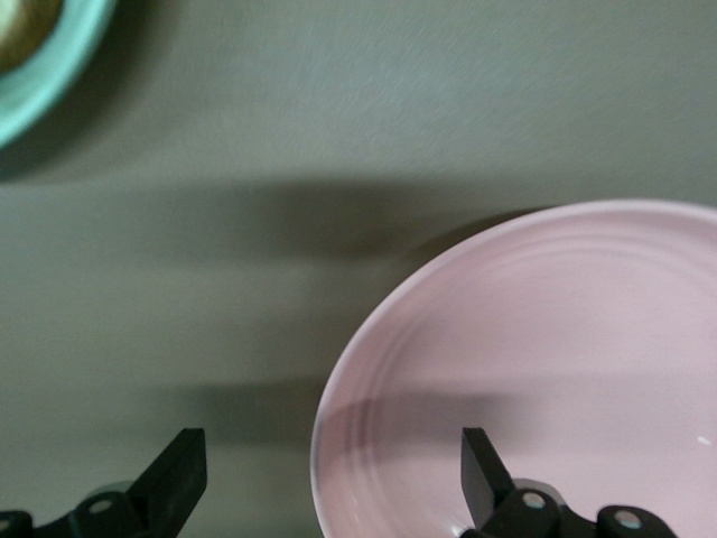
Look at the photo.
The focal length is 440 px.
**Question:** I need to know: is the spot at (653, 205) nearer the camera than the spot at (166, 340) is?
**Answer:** yes

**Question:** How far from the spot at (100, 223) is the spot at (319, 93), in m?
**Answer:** 0.094 m

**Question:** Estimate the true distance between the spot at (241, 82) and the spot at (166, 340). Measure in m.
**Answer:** 0.101 m

